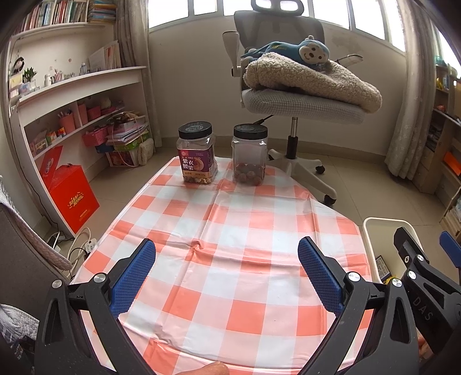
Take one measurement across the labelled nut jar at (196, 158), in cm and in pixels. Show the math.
Real size ≈ 18.2 cm
Endpoints: (192, 122), (200, 183)
Apparent size = sqrt((200 - 192)^2 + (183 - 122)^2) = 62 px
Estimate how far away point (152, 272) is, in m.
0.298
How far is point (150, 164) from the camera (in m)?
1.255
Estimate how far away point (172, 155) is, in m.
1.335
